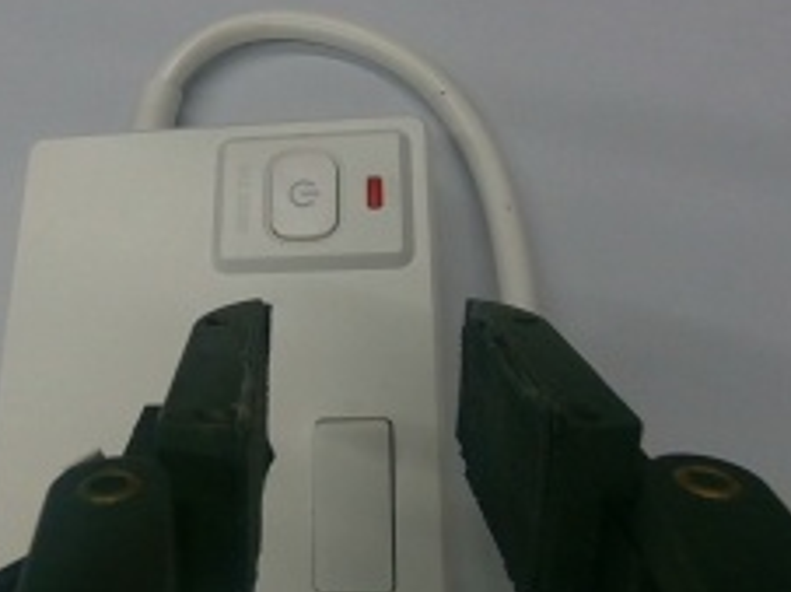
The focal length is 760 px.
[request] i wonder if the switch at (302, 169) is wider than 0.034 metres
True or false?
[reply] False
